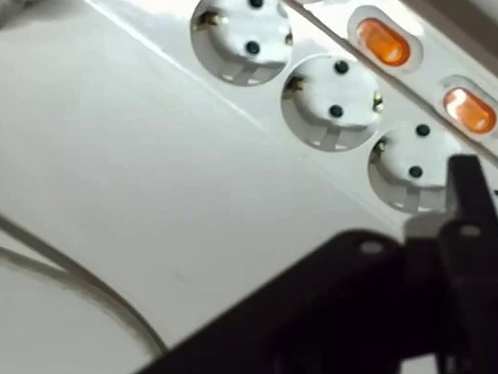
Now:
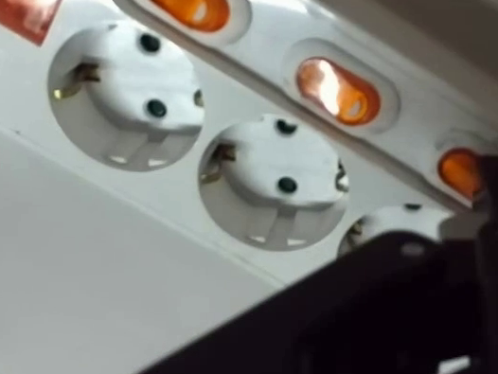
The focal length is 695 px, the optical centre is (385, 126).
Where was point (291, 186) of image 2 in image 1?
[338, 112]
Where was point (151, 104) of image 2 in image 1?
[249, 44]
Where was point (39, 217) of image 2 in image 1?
[143, 130]
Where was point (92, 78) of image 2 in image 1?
[212, 22]
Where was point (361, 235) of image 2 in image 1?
[385, 150]
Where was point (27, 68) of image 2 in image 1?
[180, 9]
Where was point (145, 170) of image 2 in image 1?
[246, 86]
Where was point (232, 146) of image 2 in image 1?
[301, 79]
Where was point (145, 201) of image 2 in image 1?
[242, 108]
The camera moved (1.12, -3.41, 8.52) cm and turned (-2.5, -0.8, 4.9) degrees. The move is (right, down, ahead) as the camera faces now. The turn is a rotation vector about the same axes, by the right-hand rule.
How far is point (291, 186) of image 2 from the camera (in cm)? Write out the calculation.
Same point in image 1: (338, 112)
Lens distortion: small
Without the rotation = (338, 112) rotated by (2.5, 0.8, -4.9) degrees = (345, 85)
Disparity in y = 85 - 186 = -101 px
Pixels from centre = 85 - 126 = -41 px
Depth = (focal length * move down - pixels from centre * move ahead) / disparity = (695 * (-3.41) - (-41) * 8.52) / (-101) = (-2369.95 - (-349.32)) / (-101) = -2020.63 / (-101) = 20.0 cm
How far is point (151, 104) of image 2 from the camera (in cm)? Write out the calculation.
Same point in image 1: (249, 44)
Lens distortion: small
Without the rotation = (249, 44) rotated by (2.5, 0.8, -4.9) degrees = (250, 25)
Disparity in x = 250 - 151 = 99 px
Pixels from centre = 250 - 385 = -135 px
Depth = (focal length * move right - pixels from centre * move ahead) / disparity = (695 * 1.12 - (-135) * 8.52) / 99 = (778.4 - (-1150.2)) / 99 = 1928.6 / 99 = 19.5 cm
